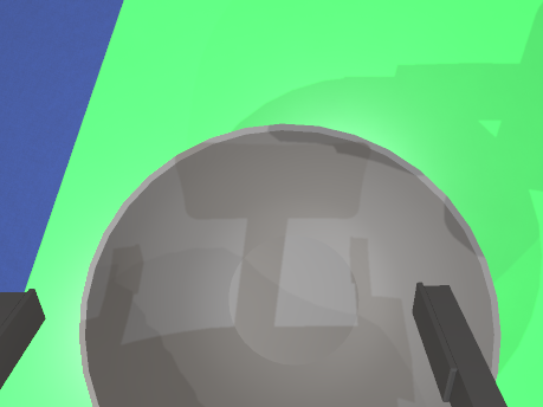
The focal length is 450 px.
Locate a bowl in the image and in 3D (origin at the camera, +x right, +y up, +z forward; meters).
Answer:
[279,314], at (0.005, -0.067, 0.277)

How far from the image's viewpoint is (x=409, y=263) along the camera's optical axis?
248mm

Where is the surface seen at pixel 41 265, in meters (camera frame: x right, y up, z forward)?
(-0.144, -0.039, 0.295)

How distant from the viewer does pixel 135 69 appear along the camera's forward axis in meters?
0.286

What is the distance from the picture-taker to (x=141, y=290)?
9.81 inches

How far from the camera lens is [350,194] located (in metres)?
0.249

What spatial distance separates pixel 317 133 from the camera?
20.5 centimetres

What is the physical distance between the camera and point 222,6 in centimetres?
28.0

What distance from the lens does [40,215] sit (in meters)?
0.991

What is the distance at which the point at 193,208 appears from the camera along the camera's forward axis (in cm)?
25.1
